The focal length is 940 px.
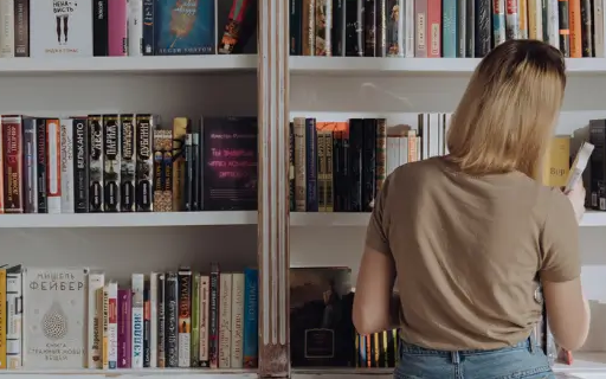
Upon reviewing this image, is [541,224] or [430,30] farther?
[430,30]

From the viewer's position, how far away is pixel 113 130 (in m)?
2.33

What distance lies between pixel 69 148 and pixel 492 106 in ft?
3.51

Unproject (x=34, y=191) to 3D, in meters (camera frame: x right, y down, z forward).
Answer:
(-0.67, 0.00, 2.34)

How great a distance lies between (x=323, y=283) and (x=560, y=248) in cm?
72

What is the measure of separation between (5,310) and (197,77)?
80cm

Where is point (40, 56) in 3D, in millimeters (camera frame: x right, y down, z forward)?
(-660, -334, 2315)

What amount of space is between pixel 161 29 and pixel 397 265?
873 millimetres

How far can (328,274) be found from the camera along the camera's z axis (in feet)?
8.01

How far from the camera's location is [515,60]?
74.0 inches

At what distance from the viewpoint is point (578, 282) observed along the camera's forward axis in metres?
1.95

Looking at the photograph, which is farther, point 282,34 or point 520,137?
point 282,34

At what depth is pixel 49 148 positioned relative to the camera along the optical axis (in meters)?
2.34

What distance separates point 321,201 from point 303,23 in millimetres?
452

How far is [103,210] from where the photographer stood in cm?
235

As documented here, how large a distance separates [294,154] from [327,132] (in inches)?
4.0

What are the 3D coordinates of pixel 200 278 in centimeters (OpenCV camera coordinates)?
(-26, 22, 237)

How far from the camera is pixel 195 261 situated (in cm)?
261

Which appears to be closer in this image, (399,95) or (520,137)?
(520,137)

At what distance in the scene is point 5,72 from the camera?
2.34m

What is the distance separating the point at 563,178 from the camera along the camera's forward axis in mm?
2467
